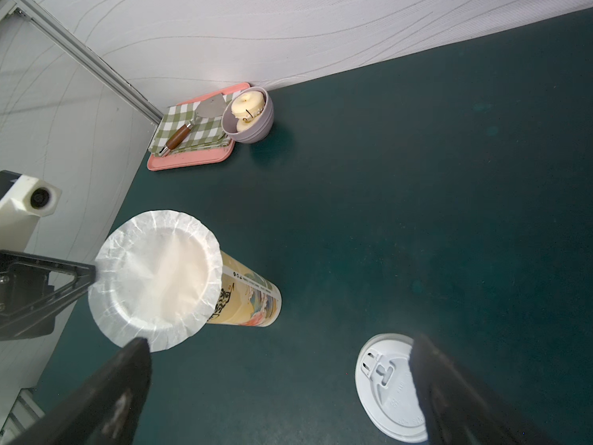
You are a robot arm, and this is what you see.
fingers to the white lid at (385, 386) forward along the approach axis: 114 mm
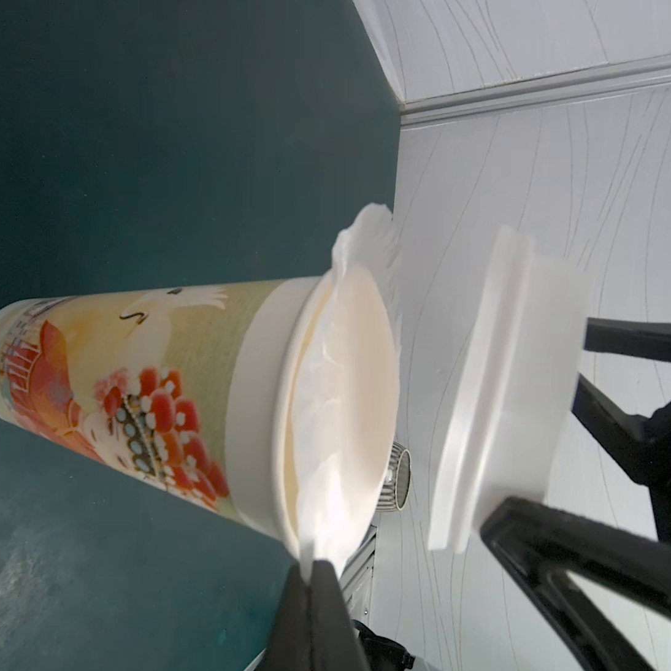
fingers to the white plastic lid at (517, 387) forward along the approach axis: 18 mm
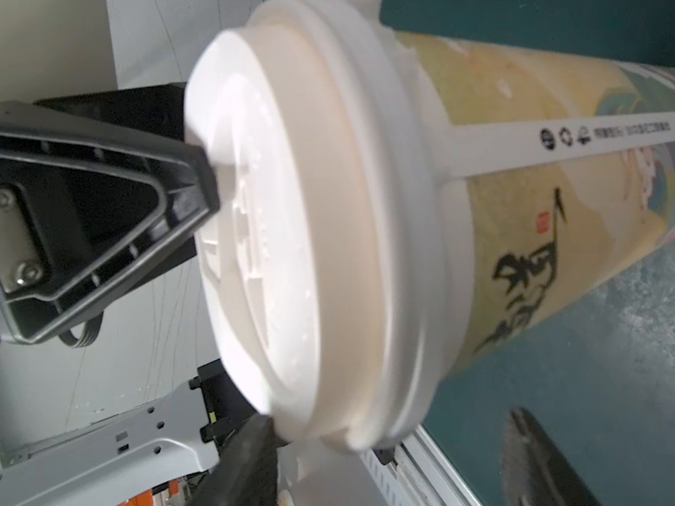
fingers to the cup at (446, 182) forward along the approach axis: 5 mm
